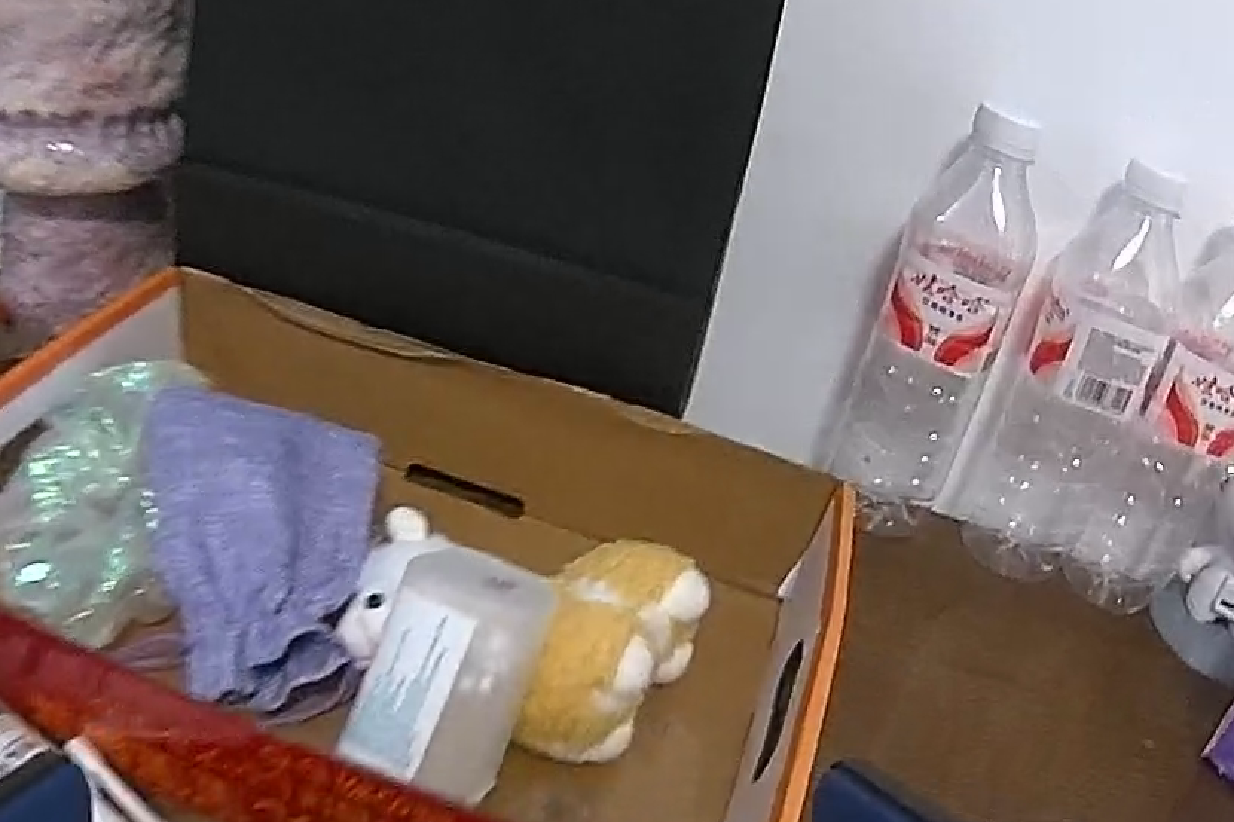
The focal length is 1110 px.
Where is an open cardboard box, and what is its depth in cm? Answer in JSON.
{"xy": [308, 809], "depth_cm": 32.5}
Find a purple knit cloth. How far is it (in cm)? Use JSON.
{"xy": [256, 541], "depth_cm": 40.4}
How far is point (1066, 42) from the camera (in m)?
0.440
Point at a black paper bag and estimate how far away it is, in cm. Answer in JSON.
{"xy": [479, 73], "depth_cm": 43.3}
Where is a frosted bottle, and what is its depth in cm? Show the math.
Position in the image: (449, 675)
Edge pixels: (376, 642), (520, 698)
Span in pixels = √((520 - 376)² + (698 - 642)²) = 155 px
Real span ≈ 4.6 cm
Distance = focal length × real span / span in pixels = 1110 × 4.6 / 155 = 32.9 cm
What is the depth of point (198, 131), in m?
0.491
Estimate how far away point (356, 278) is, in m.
0.501
